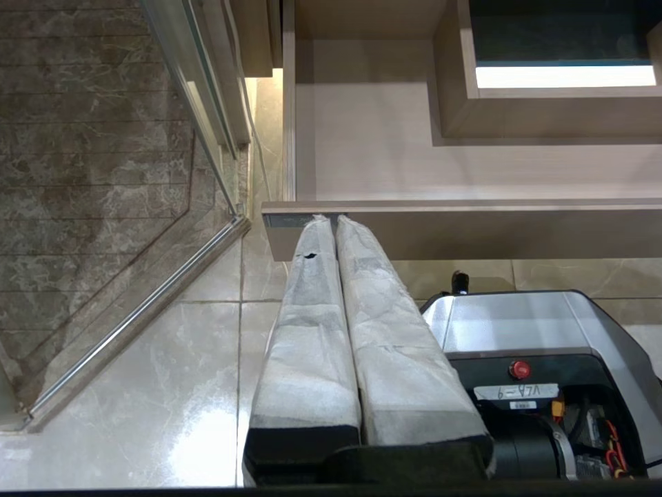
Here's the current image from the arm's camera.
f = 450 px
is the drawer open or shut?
Open
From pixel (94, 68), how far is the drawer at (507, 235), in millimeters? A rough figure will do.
954 mm
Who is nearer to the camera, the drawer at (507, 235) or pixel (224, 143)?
the drawer at (507, 235)
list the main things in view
A wooden drawer, two wrapped gripper fingers, a silver and black machine with a button and wires, a metal-framed glass panel and a tiled floor.
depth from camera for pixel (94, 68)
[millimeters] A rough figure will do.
990 mm
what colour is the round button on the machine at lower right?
The round button is red.
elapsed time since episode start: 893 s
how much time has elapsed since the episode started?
893 s have elapsed since the episode started.
